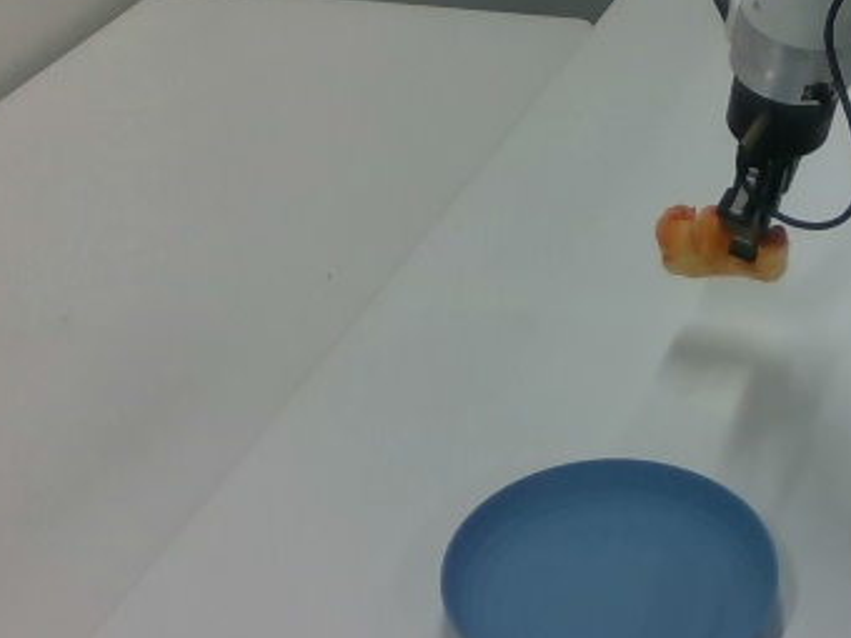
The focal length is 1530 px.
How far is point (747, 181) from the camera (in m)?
1.084
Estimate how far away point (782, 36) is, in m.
0.983
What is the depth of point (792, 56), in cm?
99.1
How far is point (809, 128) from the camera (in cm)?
105.0
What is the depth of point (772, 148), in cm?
106.1
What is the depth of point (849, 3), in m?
0.966
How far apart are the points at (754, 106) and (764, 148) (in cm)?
3.5
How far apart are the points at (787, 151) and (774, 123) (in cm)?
2.6
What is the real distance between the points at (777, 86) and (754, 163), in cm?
7.7
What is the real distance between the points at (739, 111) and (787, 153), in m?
0.045
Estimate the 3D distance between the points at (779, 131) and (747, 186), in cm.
5.2
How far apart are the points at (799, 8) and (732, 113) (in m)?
0.118
